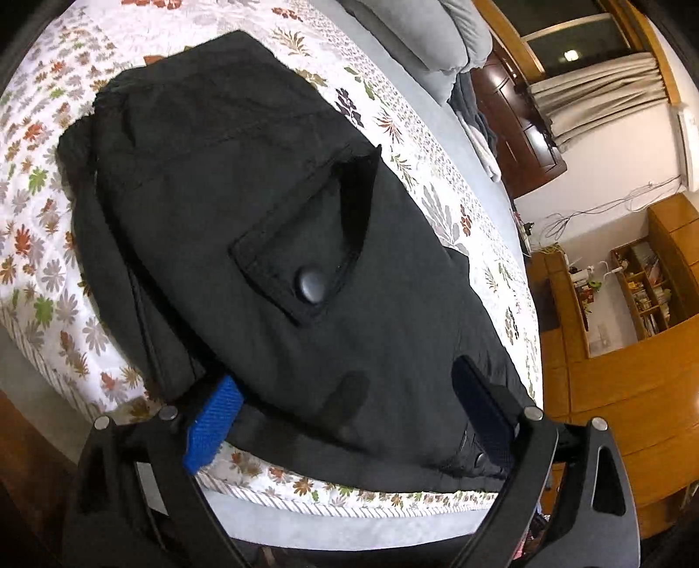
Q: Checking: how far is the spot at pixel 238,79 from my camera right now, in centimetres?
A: Estimated at 10.6 cm.
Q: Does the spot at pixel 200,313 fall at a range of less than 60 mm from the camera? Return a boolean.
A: False
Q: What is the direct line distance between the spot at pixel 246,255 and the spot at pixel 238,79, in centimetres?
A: It's about 10.4 cm.
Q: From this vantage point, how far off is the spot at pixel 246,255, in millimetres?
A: 107 mm from the camera.
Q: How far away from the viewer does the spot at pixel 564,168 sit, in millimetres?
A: 1466 mm or so.
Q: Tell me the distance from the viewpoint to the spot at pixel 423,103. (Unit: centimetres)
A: About 72.2 cm from the camera.
